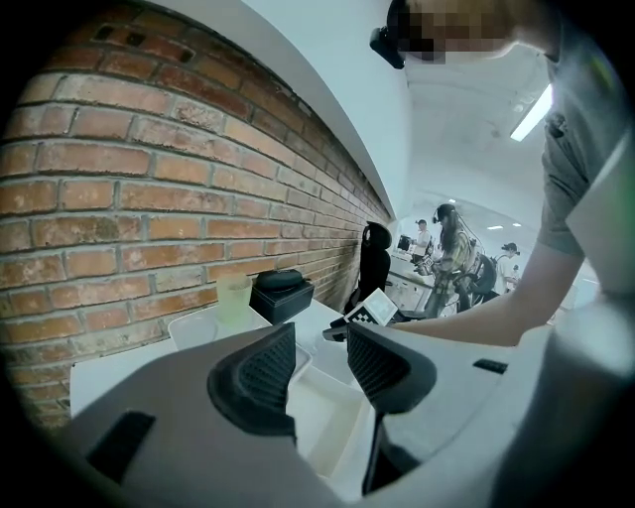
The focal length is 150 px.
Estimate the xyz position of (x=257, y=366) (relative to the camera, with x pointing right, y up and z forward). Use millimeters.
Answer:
(-31, -57, 60)

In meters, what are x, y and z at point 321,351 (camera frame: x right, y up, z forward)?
(0.005, -0.281, 0.373)

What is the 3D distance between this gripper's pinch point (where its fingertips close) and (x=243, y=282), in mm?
275

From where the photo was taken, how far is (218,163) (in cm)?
25.9

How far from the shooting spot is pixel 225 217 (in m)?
0.319

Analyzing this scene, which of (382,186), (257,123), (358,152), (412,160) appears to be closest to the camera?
(257,123)

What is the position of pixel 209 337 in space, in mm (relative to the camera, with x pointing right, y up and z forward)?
(-217, -170, 230)

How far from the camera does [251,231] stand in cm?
39.4

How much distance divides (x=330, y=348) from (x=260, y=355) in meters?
0.404

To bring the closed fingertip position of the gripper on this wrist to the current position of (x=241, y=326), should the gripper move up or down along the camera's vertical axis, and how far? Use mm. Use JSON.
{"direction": "down", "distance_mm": 114}

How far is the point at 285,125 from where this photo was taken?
351 millimetres

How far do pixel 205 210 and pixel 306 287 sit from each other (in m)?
0.385

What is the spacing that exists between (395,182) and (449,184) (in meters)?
1.713

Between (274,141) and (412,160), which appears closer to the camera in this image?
(274,141)

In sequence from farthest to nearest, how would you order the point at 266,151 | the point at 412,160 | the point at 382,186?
the point at 412,160 > the point at 382,186 > the point at 266,151

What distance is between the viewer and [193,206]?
24.9 cm

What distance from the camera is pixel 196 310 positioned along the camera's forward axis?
30.6cm

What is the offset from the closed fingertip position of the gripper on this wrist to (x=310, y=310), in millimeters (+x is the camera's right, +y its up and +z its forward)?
(-47, -173, 444)

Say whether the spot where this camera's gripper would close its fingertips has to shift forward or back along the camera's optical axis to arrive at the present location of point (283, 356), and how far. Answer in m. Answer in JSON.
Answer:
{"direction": "back", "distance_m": 0.029}

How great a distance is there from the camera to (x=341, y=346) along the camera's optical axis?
0.405 m

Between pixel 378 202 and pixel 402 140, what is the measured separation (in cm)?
68.8

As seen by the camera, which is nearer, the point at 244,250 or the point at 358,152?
the point at 244,250

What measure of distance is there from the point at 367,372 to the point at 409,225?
379.9cm

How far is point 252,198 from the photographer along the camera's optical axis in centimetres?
36.4

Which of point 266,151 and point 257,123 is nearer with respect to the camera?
point 257,123

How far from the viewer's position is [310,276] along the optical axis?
75.3cm

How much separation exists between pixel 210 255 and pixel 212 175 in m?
0.185
